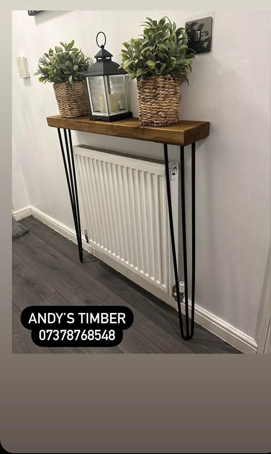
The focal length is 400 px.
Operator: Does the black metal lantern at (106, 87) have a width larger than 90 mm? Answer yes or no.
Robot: Yes.
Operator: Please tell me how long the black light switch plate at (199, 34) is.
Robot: About 90 mm.
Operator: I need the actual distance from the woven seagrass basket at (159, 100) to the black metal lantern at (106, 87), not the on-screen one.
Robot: About 235 mm.
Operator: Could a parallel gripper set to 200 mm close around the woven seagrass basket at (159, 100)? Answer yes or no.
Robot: Yes.
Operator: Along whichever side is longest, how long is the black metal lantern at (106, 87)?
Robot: About 281 mm.
